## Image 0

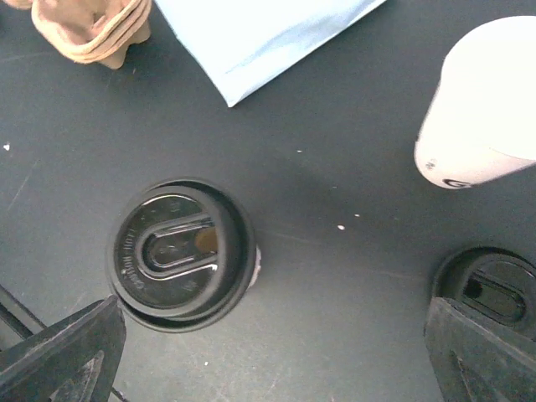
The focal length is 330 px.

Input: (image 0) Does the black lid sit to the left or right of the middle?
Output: left
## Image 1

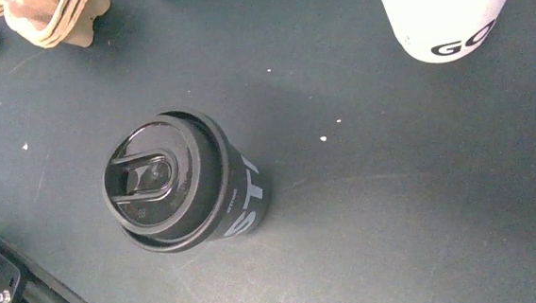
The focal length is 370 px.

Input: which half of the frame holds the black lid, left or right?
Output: left
